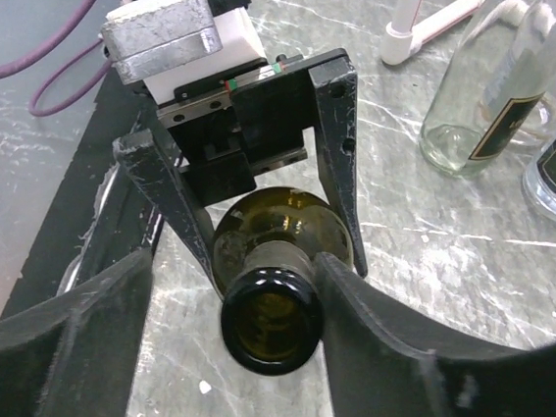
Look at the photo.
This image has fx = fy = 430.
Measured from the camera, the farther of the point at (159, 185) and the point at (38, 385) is the point at (159, 185).
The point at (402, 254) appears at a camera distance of forty-one centimetres.
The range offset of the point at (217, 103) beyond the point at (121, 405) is ten centimetres.
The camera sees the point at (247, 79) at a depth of twenty-one centimetres.
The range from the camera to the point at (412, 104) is fifty-two centimetres.
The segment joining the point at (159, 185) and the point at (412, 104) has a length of thirty-nine centimetres.
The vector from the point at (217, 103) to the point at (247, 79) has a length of two centimetres.
